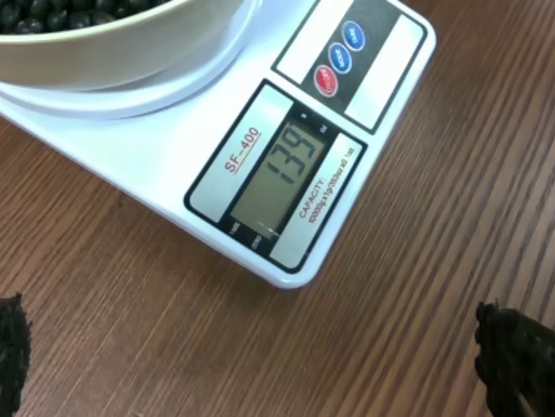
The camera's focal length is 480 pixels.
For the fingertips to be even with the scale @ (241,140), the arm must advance 12 centimeters.
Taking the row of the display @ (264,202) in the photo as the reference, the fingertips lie below it.
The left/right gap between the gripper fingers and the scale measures 1 centimeter to the left.
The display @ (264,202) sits 11 centimeters from the gripper's fingertips.
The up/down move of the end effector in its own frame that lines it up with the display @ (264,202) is 3 centimeters down.
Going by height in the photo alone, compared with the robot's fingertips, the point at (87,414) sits lower.
